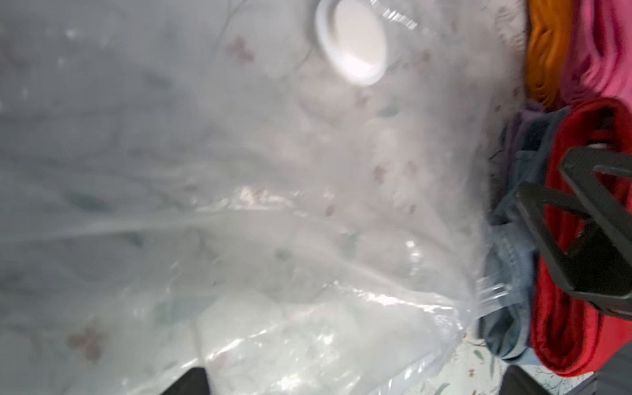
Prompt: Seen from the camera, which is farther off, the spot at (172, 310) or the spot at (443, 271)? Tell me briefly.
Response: It would be the spot at (443, 271).

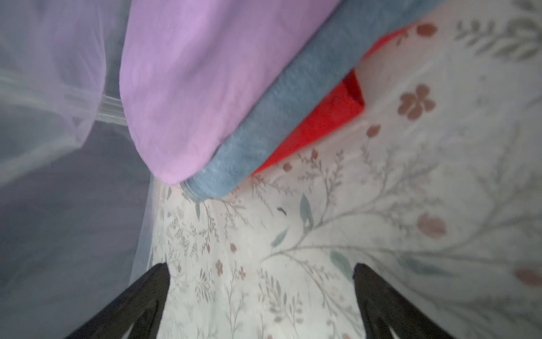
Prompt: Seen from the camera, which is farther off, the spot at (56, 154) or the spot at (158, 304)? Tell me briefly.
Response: It would be the spot at (56, 154).

